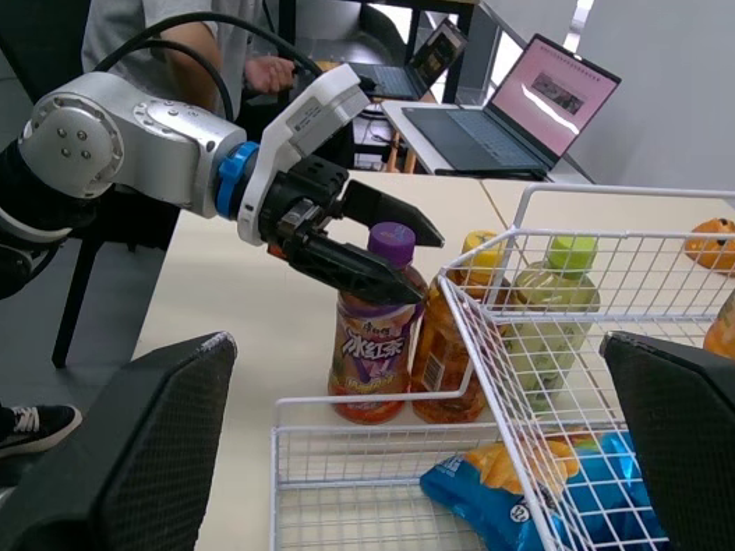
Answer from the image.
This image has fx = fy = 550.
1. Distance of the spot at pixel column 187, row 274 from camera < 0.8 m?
yes
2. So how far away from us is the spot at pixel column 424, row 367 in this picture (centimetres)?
roughly 38.3 cm
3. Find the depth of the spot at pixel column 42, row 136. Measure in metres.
roughly 0.314 m
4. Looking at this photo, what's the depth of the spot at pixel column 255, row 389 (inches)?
roughly 16.2 in
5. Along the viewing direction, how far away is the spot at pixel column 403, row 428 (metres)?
roughly 0.331 m
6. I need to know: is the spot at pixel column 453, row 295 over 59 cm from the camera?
no
